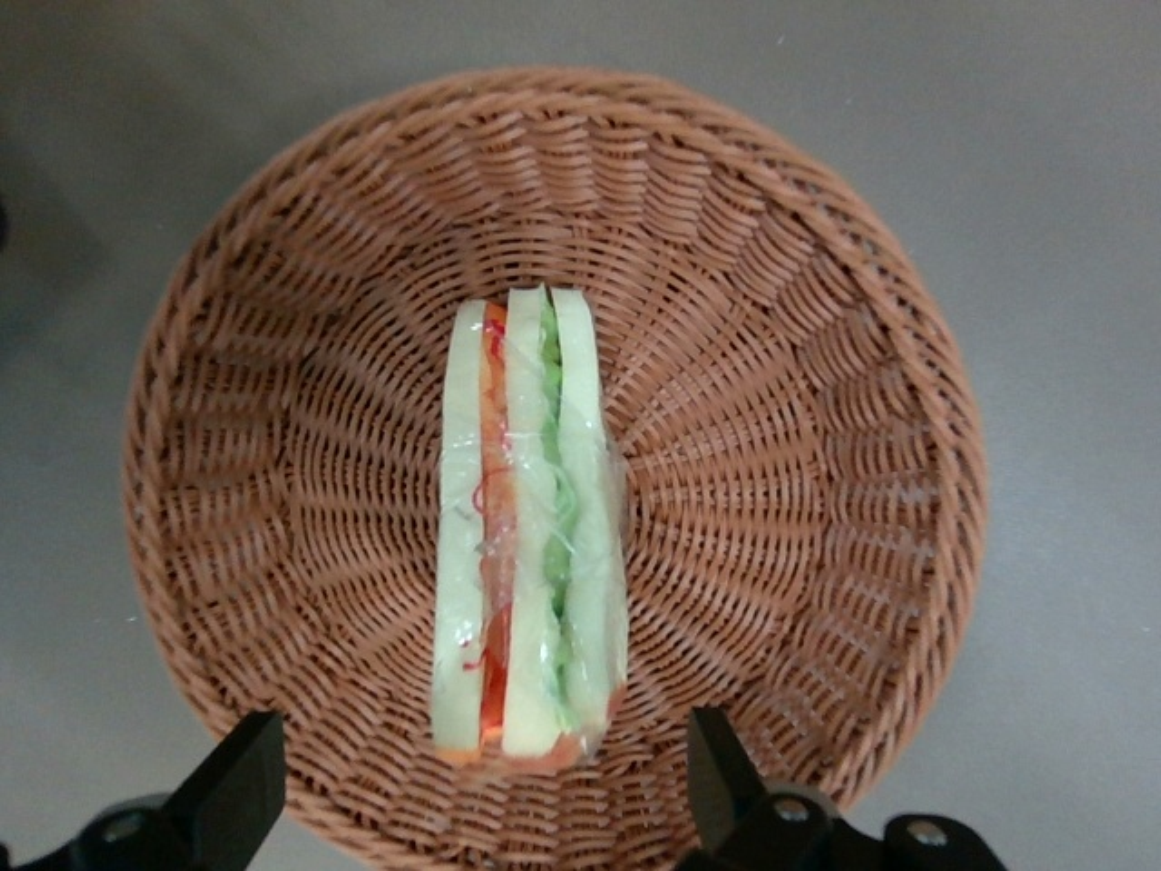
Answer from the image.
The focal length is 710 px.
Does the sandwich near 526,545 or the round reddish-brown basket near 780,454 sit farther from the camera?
round reddish-brown basket
